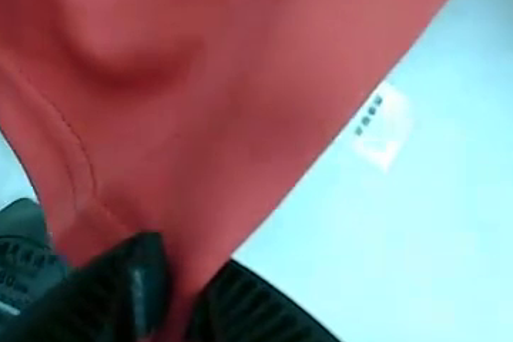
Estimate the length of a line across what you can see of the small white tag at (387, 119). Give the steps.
True size ≈ 2.3 cm
Opposite edges: (363, 157), (403, 96)
Size in the image = √((403 − 363)² + (157 − 96)²) = 73 px
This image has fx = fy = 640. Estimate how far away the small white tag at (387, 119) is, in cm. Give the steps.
Depth = focal length × true size / size in the image = 640 × 2.3 / 73 = 20.2 cm
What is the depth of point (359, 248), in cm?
22.3
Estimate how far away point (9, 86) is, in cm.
19.4
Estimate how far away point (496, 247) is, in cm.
21.8
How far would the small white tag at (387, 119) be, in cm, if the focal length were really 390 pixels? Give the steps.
Depth = focal length × true size / size in the image = 390 × 2.3 / 73 = 12.3 cm
